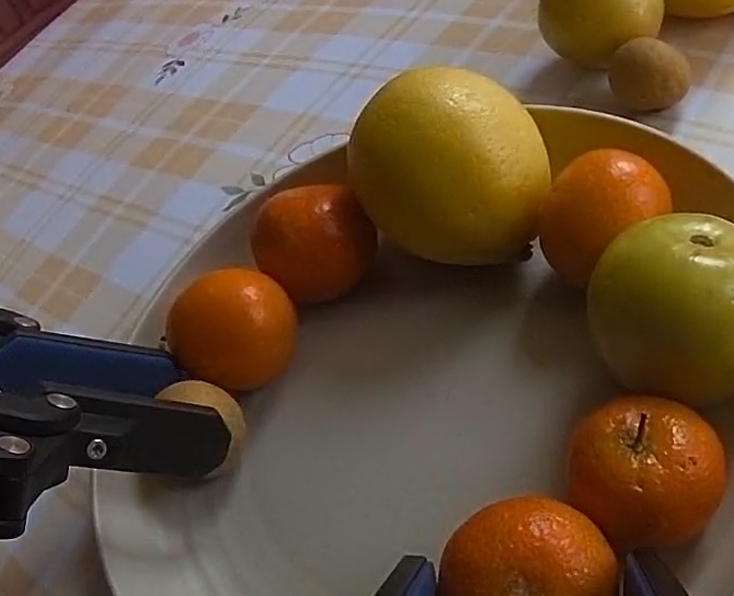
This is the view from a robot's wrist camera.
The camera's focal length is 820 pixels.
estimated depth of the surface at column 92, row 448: 17.6 cm.
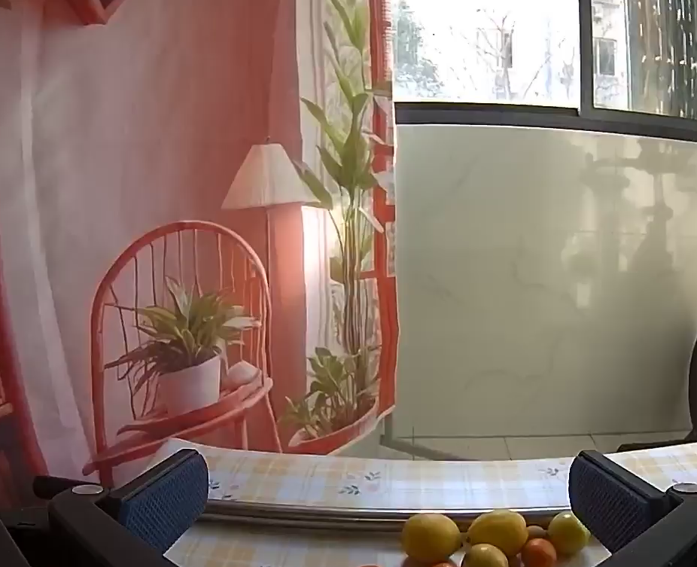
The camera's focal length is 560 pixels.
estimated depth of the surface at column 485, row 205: 158.5 cm.
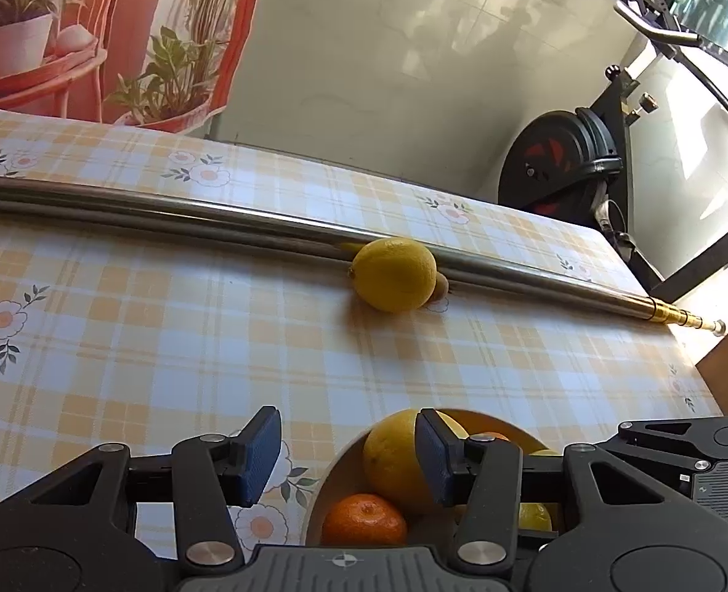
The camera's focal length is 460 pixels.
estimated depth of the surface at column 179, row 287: 29.0 cm.
